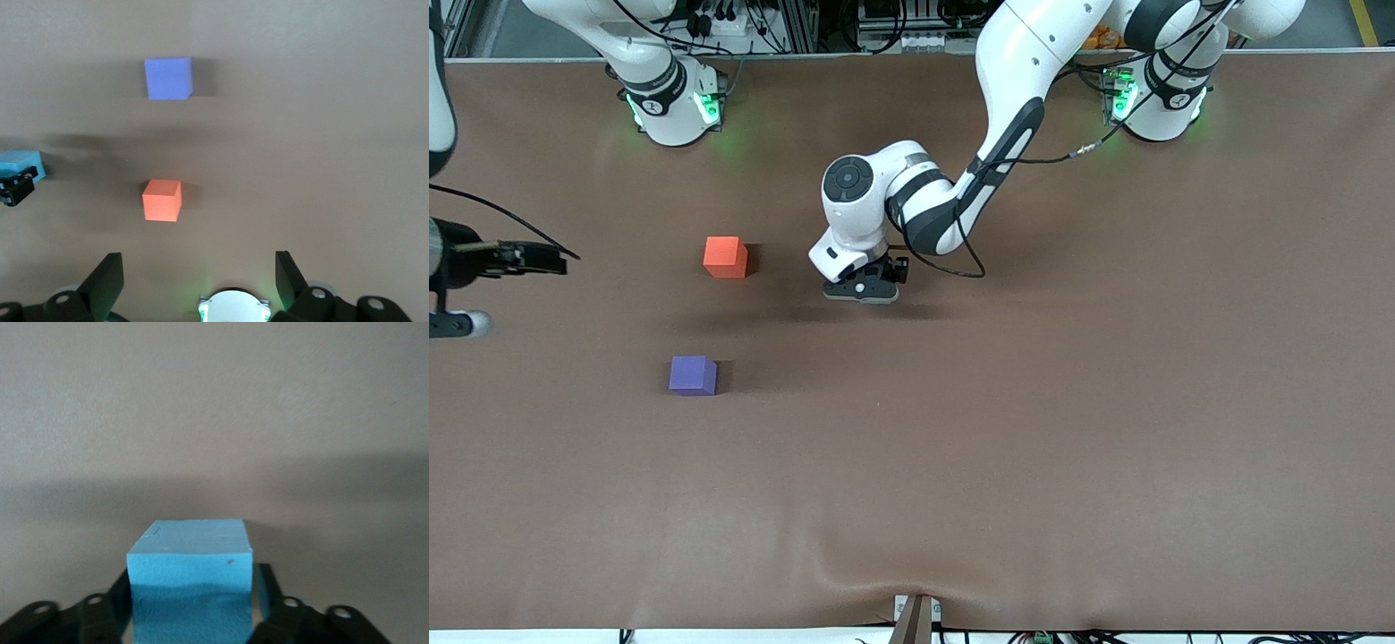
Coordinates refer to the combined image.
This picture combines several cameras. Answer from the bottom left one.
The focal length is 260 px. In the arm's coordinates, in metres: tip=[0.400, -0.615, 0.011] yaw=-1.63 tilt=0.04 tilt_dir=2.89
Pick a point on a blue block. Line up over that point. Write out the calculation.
Blue block: at (191, 556)
Spot straight below the gripper: (200, 583)
Offset right in the picture ≈ -0.001 m
Offset up in the picture ≈ 0.033 m
Picture right, in the arm's axes = (cos(yaw), sin(yaw)) = (cos(-1.63), sin(-1.63)) = (-0.059, -0.998)
Picture up, in the arm's axes = (-sin(yaw), cos(yaw)) = (0.998, -0.059)
Move = offset right × picture right + offset up × picture up = -0.001 × (-0.059, -0.998) + 0.033 × (0.998, -0.059) = (0.033, -0.001) m
Target = tip + move = (0.400, -0.615) + (0.033, -0.001) = (0.433, -0.616) m
Length of the move = √(0.033² + (-0.001)²) = 0.033 m
Already lined up (within 0.02 m)? 0.033 ≥ 0.02, so no
